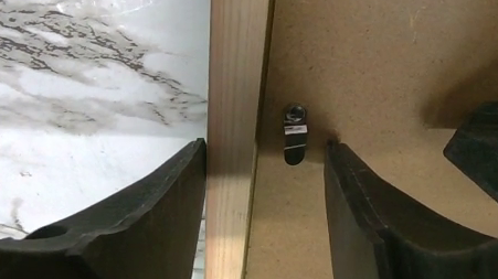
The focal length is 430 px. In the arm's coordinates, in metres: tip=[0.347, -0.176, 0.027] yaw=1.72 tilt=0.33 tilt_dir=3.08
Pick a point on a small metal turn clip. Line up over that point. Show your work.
Small metal turn clip: at (296, 113)
Spot straight below the gripper: (269, 151)
Offset right in the image ~ 0.008 m
Offset up in the image ~ 0.016 m
Image right, in the arm's axes = (cos(yaw), sin(yaw)) = (cos(1.72), sin(1.72)) = (-0.149, 0.989)
Image up, in the arm's axes = (-sin(yaw), cos(yaw)) = (-0.989, -0.149)
Move = offset right * image right + offset up * image up = 0.008 * (-0.149, 0.989) + 0.016 * (-0.989, -0.149) = (-0.017, 0.006) m
Target = tip + move = (0.347, -0.176) + (-0.017, 0.006) = (0.330, -0.170) m
Distance to move = sqrt((-0.017)**2 + 0.006**2) = 0.018 m
Lined up before the move (within 0.02 m)? 0.018 < 0.02, so yes
